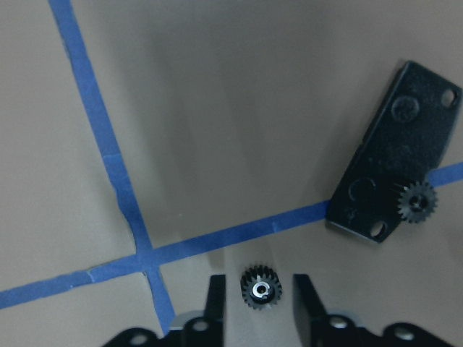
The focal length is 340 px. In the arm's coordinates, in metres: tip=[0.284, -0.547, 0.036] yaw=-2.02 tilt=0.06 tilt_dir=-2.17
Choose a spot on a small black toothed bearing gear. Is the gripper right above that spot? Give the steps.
Small black toothed bearing gear: at (261, 285)
Where the gripper would land: (252, 270)
Offset right in the picture ≈ 0.005 m
Offset up in the picture ≈ -0.010 m
Picture right, in the arm's axes = (cos(yaw), sin(yaw)) = (cos(-2.02), sin(-2.02)) = (-0.434, -0.901)
Picture up, in the arm's axes = (-sin(yaw), cos(yaw)) = (0.901, -0.434)
Move = offset right * picture right + offset up * picture up = 0.005 * (-0.434, -0.901) + (-0.010) * (0.901, -0.434) = (-0.011, 0.000) m
Target = tip + move = (0.284, -0.547) + (-0.011, 0.000) = (0.273, -0.547) m
Length of the move = sqrt((-0.011)^2 + 0.000^2) = 0.011 m
Lined up (within 0.02 m)? 0.011 < 0.02, so yes
